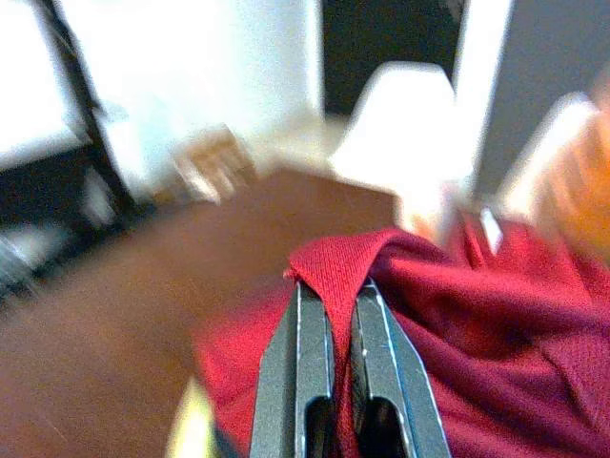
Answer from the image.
### What's the camera's distance to point column 311, row 266? Reply in plain English.
9.6 centimetres, roughly.

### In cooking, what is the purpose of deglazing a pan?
To loosen browned bits for a sauce.

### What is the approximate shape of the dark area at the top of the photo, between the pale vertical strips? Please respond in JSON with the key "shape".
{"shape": "rectangular"}

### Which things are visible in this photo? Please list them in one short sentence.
The photo shows a grey gripper, red fabric, a brown surface, and blurred white, orange and yellow objects.

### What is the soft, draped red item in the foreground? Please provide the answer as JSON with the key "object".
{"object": "piece of fabric"}

### Please tell me the depth of the red garment near column 497, row 316 as seen from the camera. Reply in plain English.
11.1 centimetres or so.

